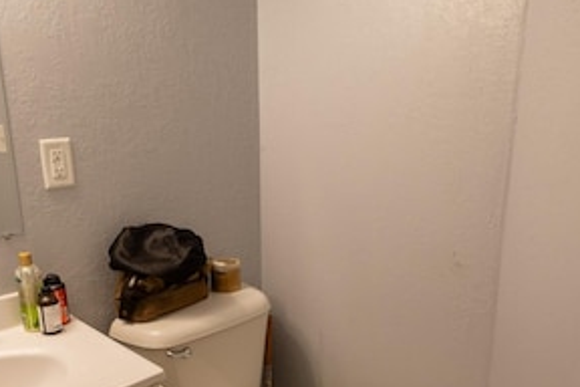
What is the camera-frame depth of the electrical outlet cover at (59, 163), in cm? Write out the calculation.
Opposite edges: (54, 137), (60, 189)
Actual span across the line of sight ≈ 13.1 cm
Span in the image = √((60 - 54)² + (189 - 137)²) = 52 px
Focal length ≈ 580 px
Depth = focal length · actual span / span in the image = 580 · 13.1 / 52 = 146.1 cm
